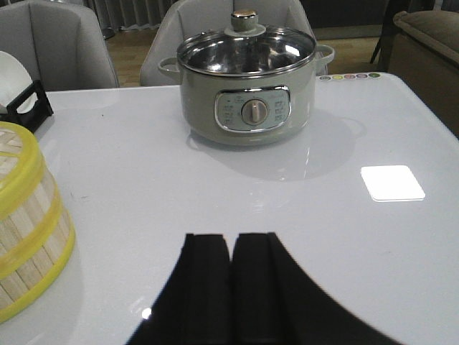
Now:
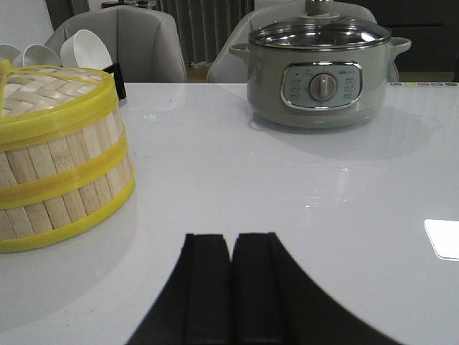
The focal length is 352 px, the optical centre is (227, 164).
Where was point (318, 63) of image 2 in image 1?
[248, 90]
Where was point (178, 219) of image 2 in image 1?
[125, 277]
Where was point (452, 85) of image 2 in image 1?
[375, 75]
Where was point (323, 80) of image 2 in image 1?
[254, 106]
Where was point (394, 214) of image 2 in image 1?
[324, 245]
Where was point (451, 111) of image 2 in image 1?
[374, 111]
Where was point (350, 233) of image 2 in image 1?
hidden
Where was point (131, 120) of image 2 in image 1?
[63, 146]
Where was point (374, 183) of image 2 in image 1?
[307, 209]
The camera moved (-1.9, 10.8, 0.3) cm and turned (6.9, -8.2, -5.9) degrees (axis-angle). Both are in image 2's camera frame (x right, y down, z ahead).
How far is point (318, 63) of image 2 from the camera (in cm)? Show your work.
Same point in image 1: (248, 90)
Lens distortion: small
With the camera's turn undone = (248, 90) rotated by (-6.9, 8.2, 5.9) degrees = (304, 137)
Parallax in y = 137 − 63 = 74 px
Pixels from centre = 137 − 164 = -27 px
Depth = (focal length × move down − pixels from centre × move ahead) ÷ parallax = (352 × 10.8 − (-27) × 0.3) ÷ 74 = (3801.6 − (-8.1)) ÷ 74 = 3809.7 ÷ 74 = 51.5 cm
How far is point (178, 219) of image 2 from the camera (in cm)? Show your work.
Same point in image 1: (125, 277)
Lens distortion: small
With the camera's turn undone = (125, 277) rotated by (-6.9, 8.2, 5.9) degrees = (161, 312)
Parallax in y = 312 − 219 = 93 px
Pixels from centre = 312 − 164 = 148 px
Depth = (focal length × move down − pixels from centre × move ahead) ÷ parallax = (352 × 10.8 − 148 × 0.3) ÷ 93 = (3801.6 − 44.4) ÷ 93 = 3757.2 ÷ 93 = 40.4 cm
